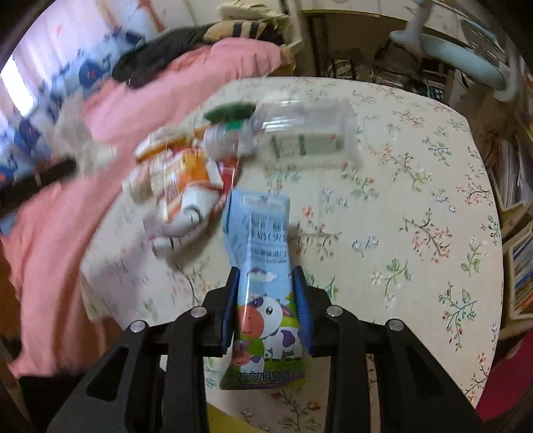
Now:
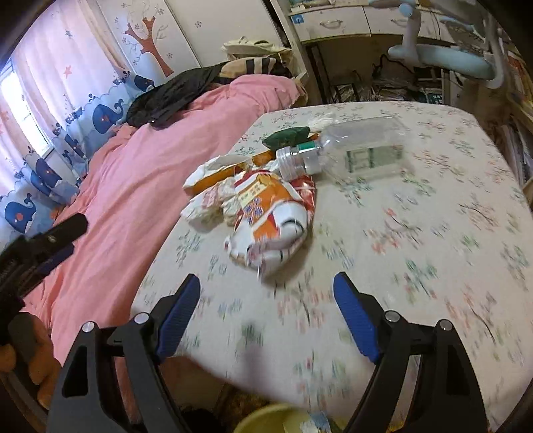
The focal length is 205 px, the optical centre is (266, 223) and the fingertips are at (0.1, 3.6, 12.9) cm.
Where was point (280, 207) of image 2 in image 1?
[187, 191]
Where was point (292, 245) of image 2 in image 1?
[186, 234]
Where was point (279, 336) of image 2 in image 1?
[169, 314]
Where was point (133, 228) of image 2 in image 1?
[87, 194]
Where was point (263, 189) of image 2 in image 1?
[182, 168]
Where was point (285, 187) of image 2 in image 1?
[208, 167]
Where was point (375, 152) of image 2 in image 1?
[307, 139]
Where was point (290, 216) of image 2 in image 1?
[193, 203]
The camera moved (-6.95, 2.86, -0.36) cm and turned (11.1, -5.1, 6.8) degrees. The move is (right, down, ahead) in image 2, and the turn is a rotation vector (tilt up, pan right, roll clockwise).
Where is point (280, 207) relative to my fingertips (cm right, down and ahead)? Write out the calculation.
Match in image 1: (187, 191)
Lens distortion: small
Corrected for the turn = (187, 191) rotated by (-11.1, 5.1, -6.8) degrees = (207, 239)
Disparity in x = 207 − 280 = -73 px
Pixels from centre = 207 − 266 = -59 px
Depth = (focal length × move right − pixels from centre × move ahead) / disparity = (205 × (-6.95) − (-59) × (-0.36)) / (-73) = (-1424.75 − 21.24) / (-73) = -1445.99 / (-73) = 19.8 cm
Right of the camera = (x − centre x) × depth / focal length = (280 − 266) × 19.8 / 205 = 1.4 cm
Down from the camera = (y − centre y) × depth / focal length = (207 − 223) × 19.8 / 205 = -1.5 cm
Offset = (right, down, depth) − fingertips = (1.4, -1.5, 19.8) − (0.1, 3.6, 12.9) = (1.3, -5.1, 6.9) cm
If I closed now, would that point be between the fingertips? no
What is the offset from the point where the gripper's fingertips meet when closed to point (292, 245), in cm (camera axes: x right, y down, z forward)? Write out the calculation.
Match in image 1: (186, 234)
Lens distortion: small
Corrected for the turn = (186, 234) rotated by (-11.1, 5.1, -6.8) degrees = (208, 282)
Disparity in x = 208 − 292 = -84 px
Pixels from centre = 208 − 266 = -58 px
Depth = (focal length × move right − pixels from centre × move ahead) / disparity = (205 × (-6.95) − (-58) × (-0.36)) / (-84) = (-1424.75 − 20.88) / (-84) = -1445.63 / (-84) = 17.2 cm
Right of the camera = (x − centre x) × depth / focal length = (292 − 266) × 17.2 / 205 = 2.2 cm
Down from the camera = (y − centre y) × depth / focal length = (245 − 223) × 17.2 / 205 = 1.8 cm
Offset = (right, down, depth) − fingertips = (2.2, 1.8, 17.2) − (0.1, 3.6, 12.9) = (2.1, -1.8, 4.3) cm
If I closed now, would that point be between the fingertips? no
